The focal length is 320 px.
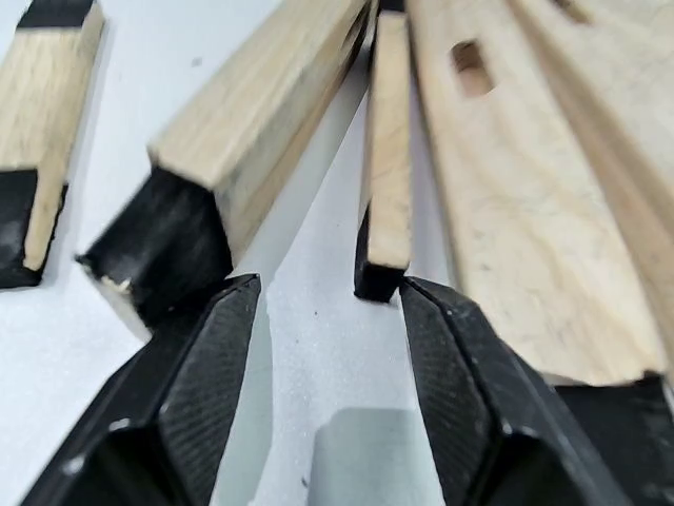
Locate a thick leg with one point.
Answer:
[254, 127]

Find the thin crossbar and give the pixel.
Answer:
[384, 201]

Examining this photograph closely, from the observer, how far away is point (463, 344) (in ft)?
0.20

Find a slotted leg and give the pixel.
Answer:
[506, 211]

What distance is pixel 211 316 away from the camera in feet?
0.23

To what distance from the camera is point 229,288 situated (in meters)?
0.08

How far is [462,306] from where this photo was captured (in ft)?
0.23
